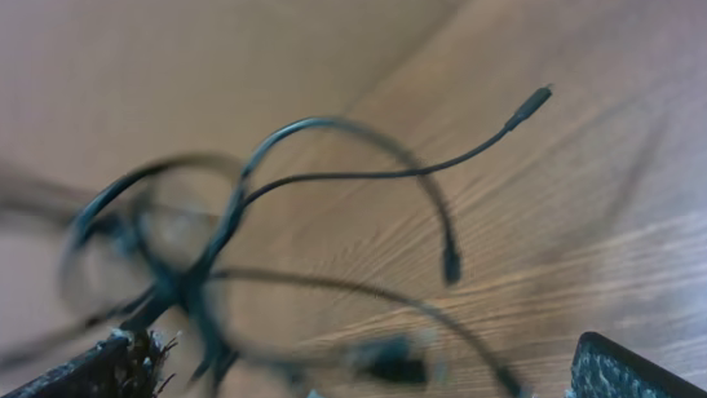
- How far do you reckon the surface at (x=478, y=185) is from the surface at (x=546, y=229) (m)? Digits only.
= 0.102
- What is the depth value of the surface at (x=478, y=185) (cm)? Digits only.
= 49.1
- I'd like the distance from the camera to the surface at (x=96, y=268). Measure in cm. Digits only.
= 97.4
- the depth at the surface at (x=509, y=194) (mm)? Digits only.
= 454
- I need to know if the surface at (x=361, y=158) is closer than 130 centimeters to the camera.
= yes
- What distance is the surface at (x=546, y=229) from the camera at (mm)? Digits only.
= 412
